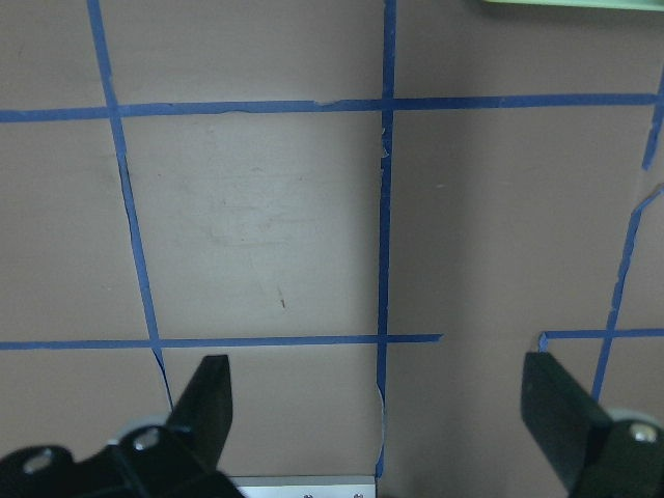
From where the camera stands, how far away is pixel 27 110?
1.382ft

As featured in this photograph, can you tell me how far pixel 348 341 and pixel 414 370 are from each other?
81mm

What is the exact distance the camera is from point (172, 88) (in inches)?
16.35

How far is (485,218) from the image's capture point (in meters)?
0.462

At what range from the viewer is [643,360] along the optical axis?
1.718ft

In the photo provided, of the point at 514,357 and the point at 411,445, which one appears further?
the point at 411,445

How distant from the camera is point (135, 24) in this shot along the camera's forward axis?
0.397 metres

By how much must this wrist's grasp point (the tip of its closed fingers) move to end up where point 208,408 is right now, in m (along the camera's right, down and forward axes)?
(-0.044, 0.001, -0.039)

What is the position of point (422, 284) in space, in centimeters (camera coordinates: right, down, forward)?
(8.2, 3.8, 48.7)

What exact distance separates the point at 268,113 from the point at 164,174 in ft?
0.366

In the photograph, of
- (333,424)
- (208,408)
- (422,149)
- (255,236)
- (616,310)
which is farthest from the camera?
(333,424)

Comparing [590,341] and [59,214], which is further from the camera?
[590,341]

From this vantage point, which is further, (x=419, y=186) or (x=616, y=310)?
(x=616, y=310)

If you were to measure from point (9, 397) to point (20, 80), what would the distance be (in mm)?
347

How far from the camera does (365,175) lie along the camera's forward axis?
445 mm

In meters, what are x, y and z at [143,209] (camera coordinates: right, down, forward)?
(-0.185, -0.036, 0.455)

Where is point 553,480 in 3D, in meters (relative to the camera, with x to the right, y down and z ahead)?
(0.259, 0.284, 0.588)

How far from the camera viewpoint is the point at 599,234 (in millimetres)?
469

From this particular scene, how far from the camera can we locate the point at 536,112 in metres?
0.426

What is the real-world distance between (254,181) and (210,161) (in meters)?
0.043

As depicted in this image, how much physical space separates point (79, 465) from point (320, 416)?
18.64 inches

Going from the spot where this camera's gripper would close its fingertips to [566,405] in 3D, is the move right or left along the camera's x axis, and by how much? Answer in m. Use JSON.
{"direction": "right", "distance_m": 0.042}

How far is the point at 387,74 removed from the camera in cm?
41.3

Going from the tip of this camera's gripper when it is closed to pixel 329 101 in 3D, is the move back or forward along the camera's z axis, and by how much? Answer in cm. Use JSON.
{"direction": "forward", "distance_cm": 26.1}

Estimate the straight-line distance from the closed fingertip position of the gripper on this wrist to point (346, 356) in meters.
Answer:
0.367

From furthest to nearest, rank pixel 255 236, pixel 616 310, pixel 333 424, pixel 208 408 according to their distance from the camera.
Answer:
1. pixel 333 424
2. pixel 616 310
3. pixel 255 236
4. pixel 208 408

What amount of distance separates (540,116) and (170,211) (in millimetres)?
346
